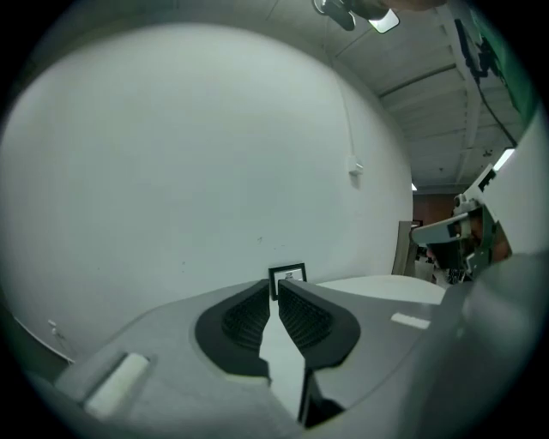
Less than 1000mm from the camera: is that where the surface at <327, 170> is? yes
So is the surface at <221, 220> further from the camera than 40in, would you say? no
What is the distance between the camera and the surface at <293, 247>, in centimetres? 48.4
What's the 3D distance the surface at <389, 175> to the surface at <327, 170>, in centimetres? 89.7
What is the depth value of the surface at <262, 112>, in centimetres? 40.8
